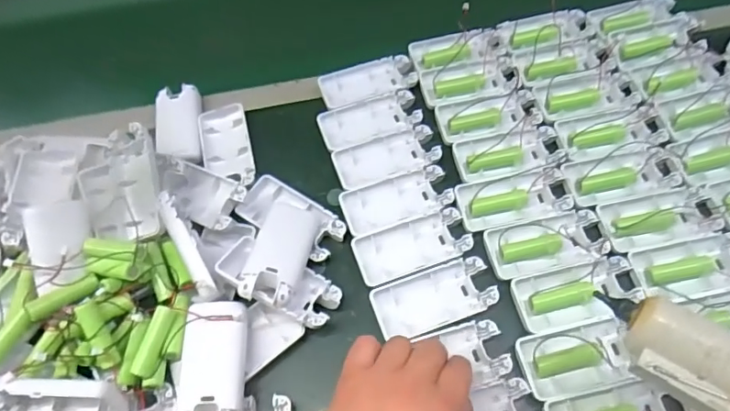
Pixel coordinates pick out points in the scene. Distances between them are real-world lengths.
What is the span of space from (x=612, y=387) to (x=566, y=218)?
0.14m

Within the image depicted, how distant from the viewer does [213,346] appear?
0.37 metres

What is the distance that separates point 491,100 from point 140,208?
0.33 m

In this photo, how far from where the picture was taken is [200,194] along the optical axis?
0.45 meters

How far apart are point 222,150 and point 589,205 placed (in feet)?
1.10

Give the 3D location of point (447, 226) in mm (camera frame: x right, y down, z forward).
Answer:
(69, 17, 433)

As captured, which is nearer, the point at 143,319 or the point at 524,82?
the point at 143,319

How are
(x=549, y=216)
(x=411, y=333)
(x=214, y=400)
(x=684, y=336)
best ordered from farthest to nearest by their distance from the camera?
1. (x=549, y=216)
2. (x=411, y=333)
3. (x=214, y=400)
4. (x=684, y=336)

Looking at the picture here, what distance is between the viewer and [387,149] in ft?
1.57

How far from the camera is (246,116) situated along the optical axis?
1.625 feet

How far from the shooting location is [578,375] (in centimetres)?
38.0

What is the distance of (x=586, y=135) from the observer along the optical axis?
1.535ft

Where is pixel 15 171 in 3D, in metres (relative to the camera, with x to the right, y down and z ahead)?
(-0.296, -0.029, 0.433)

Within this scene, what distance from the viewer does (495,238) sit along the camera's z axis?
420 mm

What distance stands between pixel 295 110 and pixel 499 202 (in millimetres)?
217

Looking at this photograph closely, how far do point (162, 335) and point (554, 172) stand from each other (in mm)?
347

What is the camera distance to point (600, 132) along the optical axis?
470mm

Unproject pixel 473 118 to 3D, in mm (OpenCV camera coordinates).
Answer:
(104, -83, 489)

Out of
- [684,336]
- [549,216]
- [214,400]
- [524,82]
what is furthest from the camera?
[524,82]

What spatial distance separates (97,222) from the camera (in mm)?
427

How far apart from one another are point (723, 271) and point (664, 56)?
0.24 meters

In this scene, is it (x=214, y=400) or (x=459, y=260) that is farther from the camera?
(x=459, y=260)
